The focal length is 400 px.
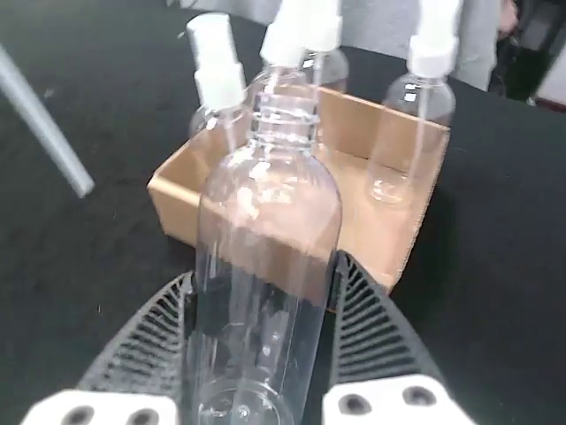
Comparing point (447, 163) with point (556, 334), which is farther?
point (447, 163)

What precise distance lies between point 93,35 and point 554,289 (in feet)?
1.652

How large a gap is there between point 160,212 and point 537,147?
31.1 cm

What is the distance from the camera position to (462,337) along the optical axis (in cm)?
23.5

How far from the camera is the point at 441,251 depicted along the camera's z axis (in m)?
0.273

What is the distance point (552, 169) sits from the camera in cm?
32.4

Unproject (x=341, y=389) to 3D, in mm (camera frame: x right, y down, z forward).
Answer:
(13, 36, 80)

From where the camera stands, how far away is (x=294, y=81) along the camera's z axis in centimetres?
24.9

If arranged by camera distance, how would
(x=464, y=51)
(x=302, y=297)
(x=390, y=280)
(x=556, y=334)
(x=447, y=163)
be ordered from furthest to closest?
(x=464, y=51)
(x=447, y=163)
(x=556, y=334)
(x=390, y=280)
(x=302, y=297)

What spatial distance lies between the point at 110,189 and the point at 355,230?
0.186 metres

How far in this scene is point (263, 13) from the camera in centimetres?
56.5

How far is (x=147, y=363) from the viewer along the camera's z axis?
0.093 meters

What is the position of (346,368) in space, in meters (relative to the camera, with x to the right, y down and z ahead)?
(0.015, 0.036, 0.089)

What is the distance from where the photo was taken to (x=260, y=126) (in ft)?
0.360

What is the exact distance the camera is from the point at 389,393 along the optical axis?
78 millimetres

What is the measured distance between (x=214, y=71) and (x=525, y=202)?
0.813ft

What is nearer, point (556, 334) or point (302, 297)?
point (302, 297)

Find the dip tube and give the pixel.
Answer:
[39,119]
